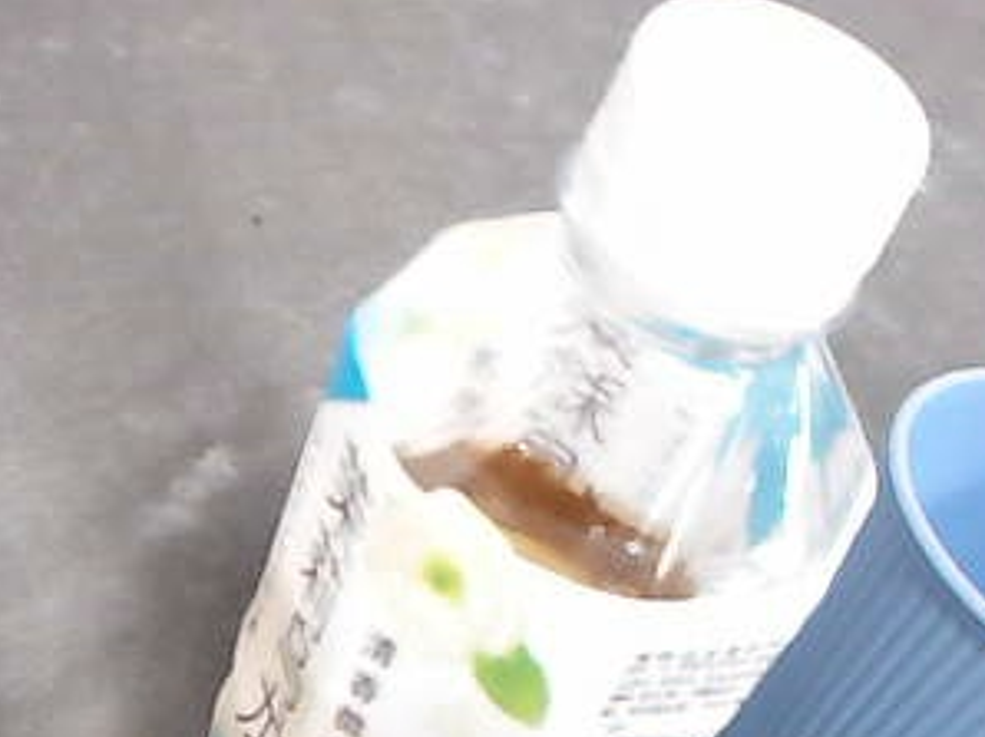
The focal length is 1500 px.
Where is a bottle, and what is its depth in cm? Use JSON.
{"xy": [583, 480], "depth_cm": 15.5}
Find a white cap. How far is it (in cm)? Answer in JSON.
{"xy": [745, 166], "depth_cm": 13.3}
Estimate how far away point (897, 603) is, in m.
0.267
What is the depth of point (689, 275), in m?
0.140
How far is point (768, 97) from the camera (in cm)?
13.5
